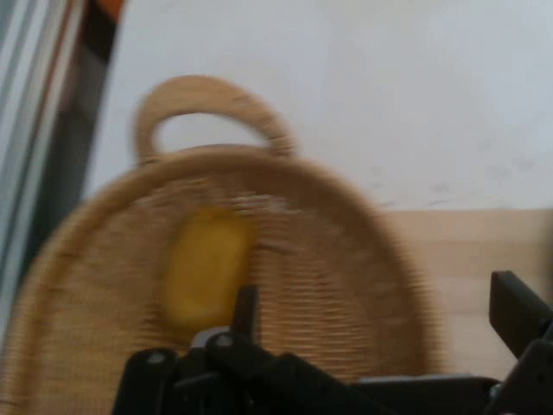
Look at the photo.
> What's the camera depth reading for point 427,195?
Looks like 375 millimetres.
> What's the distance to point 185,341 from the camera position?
Roughly 343 millimetres.
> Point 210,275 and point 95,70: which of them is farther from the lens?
Farther: point 95,70
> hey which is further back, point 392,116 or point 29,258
Point 29,258 is the more distant one.
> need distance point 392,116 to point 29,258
Close to 449 millimetres.
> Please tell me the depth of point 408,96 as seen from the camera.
About 406 millimetres.
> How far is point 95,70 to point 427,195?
About 626 millimetres apart.
